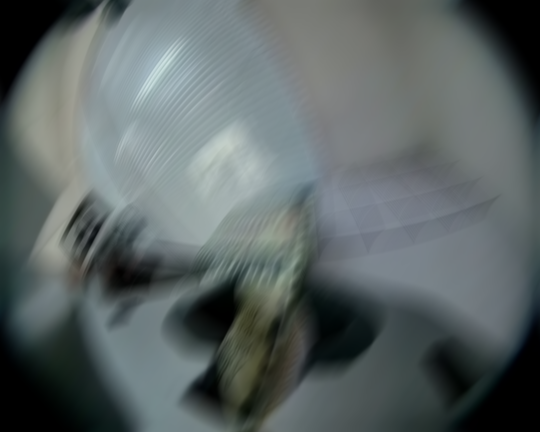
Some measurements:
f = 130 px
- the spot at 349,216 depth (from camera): 18.8 centimetres.
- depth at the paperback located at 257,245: 11.9 centimetres.
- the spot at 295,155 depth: 33.6 centimetres.
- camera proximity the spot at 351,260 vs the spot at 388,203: The spot at 351,260.
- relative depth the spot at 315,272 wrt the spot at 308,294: 7.5 centimetres.
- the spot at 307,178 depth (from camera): 36.3 centimetres.
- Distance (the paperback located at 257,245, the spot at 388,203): 21.4 centimetres.
